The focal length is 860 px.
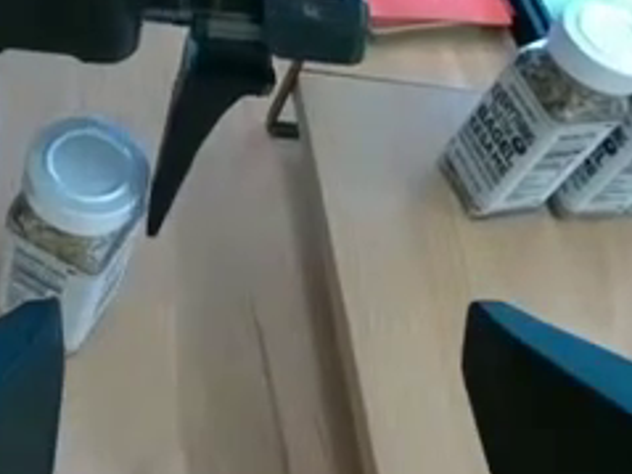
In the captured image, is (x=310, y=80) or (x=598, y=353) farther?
(x=310, y=80)

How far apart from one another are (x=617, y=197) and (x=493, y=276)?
80 mm

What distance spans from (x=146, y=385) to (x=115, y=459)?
0.120 ft

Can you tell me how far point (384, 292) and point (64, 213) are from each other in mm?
161

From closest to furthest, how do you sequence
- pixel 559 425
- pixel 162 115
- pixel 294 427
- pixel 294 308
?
pixel 559 425 < pixel 294 427 < pixel 294 308 < pixel 162 115

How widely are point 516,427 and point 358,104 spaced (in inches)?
14.60

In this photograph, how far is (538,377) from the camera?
0.092 metres

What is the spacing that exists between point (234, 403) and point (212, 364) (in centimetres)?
2.1

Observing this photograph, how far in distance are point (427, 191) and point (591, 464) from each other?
1.178ft

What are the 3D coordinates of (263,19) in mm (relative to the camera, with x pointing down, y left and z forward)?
(-65, 16, 253)

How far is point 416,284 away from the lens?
0.402 metres

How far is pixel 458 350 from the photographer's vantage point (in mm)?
389

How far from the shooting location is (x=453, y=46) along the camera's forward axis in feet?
1.938

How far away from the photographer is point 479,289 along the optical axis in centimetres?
41.3

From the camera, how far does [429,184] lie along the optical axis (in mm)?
442

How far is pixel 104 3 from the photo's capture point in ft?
0.652

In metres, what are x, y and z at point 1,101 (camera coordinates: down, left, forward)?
(-0.071, 0.166, 0.430)

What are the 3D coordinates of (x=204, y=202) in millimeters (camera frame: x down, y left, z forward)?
(-18, 59, 442)

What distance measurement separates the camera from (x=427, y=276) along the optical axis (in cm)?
40.7

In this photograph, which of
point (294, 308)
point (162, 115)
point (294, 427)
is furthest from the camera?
point (162, 115)

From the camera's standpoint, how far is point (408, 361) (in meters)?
0.377

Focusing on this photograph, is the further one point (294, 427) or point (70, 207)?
point (294, 427)

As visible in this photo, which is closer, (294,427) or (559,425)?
(559,425)
